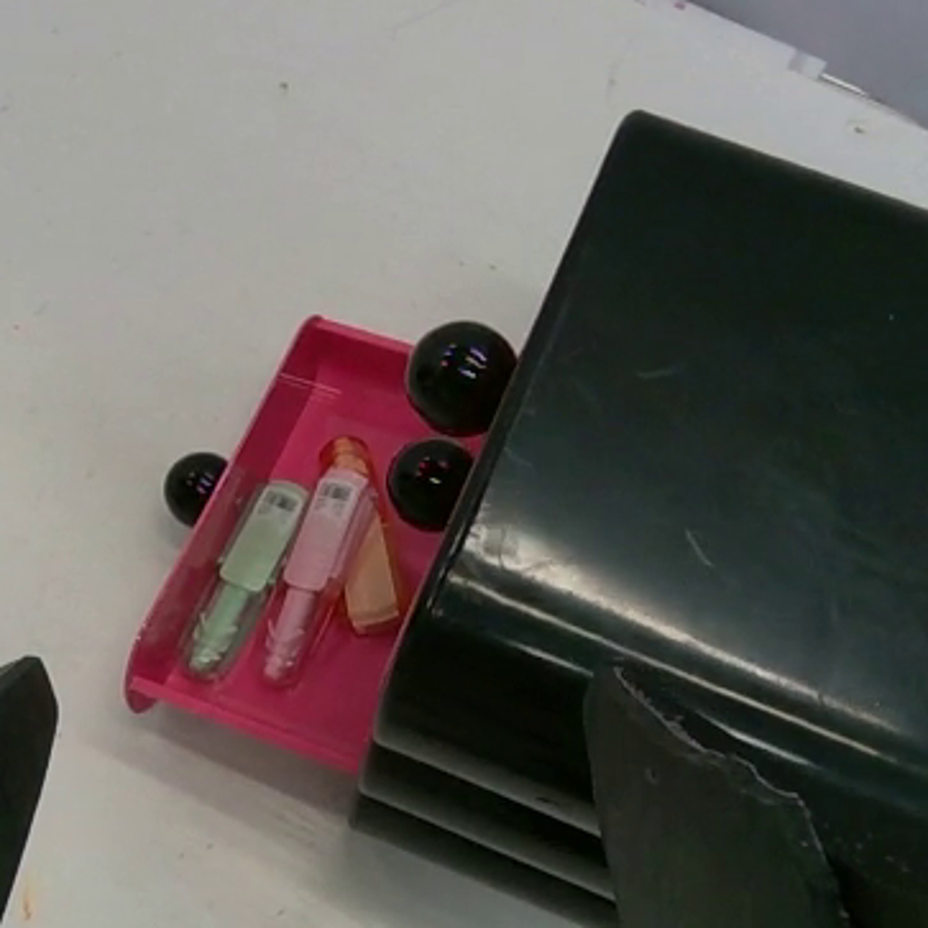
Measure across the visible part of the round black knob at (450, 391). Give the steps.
Actual size: about 2.8 cm
Endpoints: (436, 427), (477, 325)
Apparent size = sqrt((477 - 436)^2 + (427 - 325)^2) = 110 px
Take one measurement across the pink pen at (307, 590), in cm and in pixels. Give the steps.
Actual size: about 8.4 cm
Endpoints: (270, 682), (355, 473)
Apparent size = sqrt((355 - 270)^2 + (682 - 473)^2) = 226 px
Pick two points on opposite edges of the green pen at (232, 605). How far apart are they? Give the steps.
Actual size: about 8.3 cm
Endpoints: (201, 679), (285, 481)
Apparent size = sqrt((285 - 201)^2 + (679 - 481)^2) = 215 px
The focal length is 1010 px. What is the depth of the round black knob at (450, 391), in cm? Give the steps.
Depth = focal length * actual size / apparent size = 1010 * 2.8 / 110 = 25.7 cm
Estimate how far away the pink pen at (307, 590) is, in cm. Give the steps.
Depth = focal length * actual size / apparent size = 1010 * 8.4 / 226 = 37.5 cm
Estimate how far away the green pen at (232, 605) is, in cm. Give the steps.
Depth = focal length * actual size / apparent size = 1010 * 8.3 / 215 = 39.0 cm
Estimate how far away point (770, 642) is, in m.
0.203
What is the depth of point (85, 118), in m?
0.495
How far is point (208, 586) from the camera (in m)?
0.376
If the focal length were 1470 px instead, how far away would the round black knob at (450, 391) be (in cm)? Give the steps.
Depth = focal length * actual size / apparent size = 1470 * 2.8 / 110 = 37.4 cm
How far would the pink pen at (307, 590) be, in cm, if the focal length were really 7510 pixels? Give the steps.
Depth = focal length * actual size / apparent size = 7510 * 8.4 / 226 = 279.1 cm
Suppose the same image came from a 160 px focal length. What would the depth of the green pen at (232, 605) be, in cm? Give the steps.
Depth = focal length * actual size / apparent size = 160 * 8.3 / 215 = 6.2 cm
